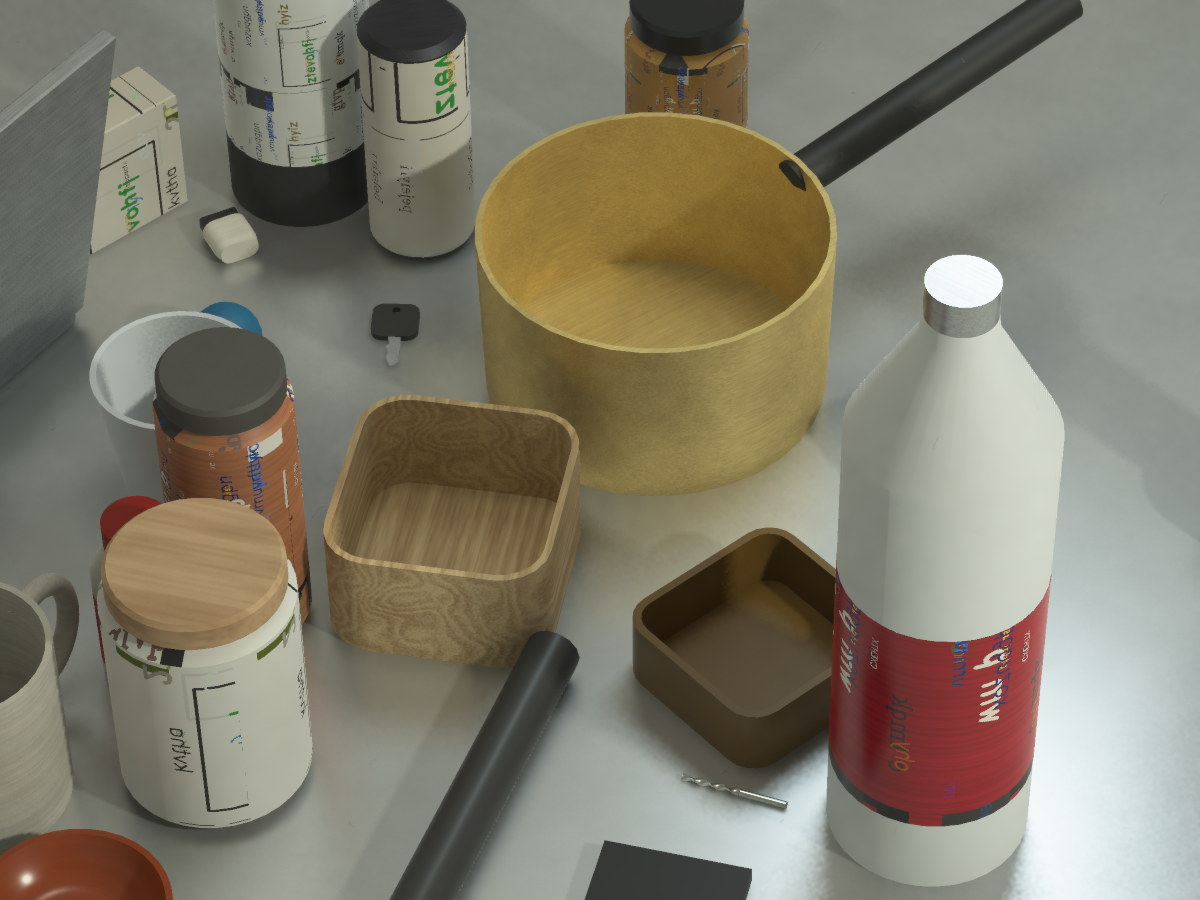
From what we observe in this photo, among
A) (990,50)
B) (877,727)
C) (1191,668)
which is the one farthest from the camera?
(990,50)

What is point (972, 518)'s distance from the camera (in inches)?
62.09

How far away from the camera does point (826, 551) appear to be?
1.88 m

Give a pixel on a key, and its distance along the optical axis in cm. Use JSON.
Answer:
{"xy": [395, 326], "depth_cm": 198.6}

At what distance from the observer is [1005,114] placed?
6.889 feet

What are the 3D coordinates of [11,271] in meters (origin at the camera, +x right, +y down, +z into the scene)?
(-0.275, -0.083, 1.892)

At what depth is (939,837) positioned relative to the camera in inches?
67.42

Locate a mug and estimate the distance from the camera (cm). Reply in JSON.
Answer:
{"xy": [34, 707], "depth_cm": 171.3}

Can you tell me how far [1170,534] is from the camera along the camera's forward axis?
6.178 ft

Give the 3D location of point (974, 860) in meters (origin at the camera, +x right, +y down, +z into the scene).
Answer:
(0.160, 0.175, 1.729)

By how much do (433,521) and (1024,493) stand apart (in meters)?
0.40

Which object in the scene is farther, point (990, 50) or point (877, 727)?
point (990, 50)

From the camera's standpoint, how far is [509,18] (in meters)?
2.16

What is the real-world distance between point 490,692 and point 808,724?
0.476 ft

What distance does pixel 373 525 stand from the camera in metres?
1.89

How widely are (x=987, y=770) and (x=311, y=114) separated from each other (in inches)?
20.61

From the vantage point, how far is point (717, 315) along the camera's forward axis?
6.520ft

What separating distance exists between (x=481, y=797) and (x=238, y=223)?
1.338ft

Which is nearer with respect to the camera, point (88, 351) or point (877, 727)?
point (877, 727)
